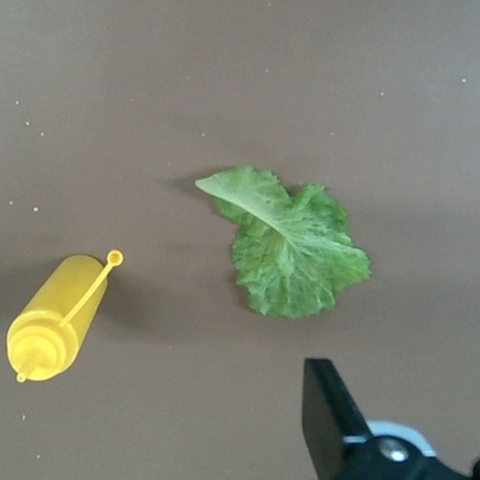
I need to line up with the leaf seen at (295, 257). How far sideways? No need to be exact.
Answer:
Right: 11 cm
Where is the yellow bottle seen at (45, 337) left-right relative to the gripper fingers, and how far? No need to be exact.
Answer:
Left: 8 cm
Find the depth of the leaf seen at (295, 257). No need to be exact.
Answer:
Approximately 47 cm
